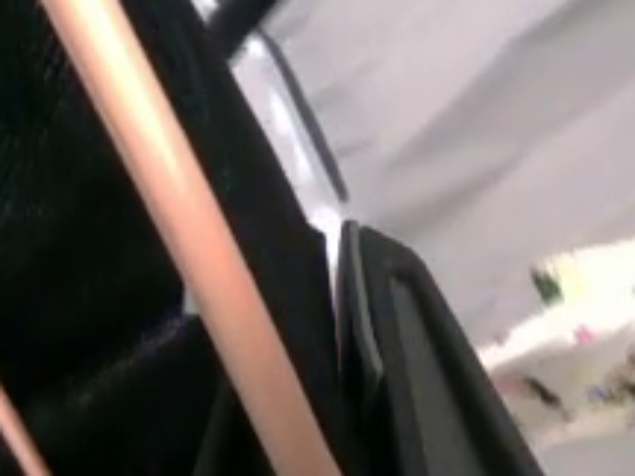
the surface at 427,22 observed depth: 5.5 ft.
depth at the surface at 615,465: 4.9 ft.
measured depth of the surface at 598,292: 1.7 ft.
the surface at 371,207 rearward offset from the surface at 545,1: 0.8 ft.
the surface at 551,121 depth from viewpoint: 5.0 ft.
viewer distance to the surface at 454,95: 5.2 ft.
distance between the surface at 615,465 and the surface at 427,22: 2.6 ft.
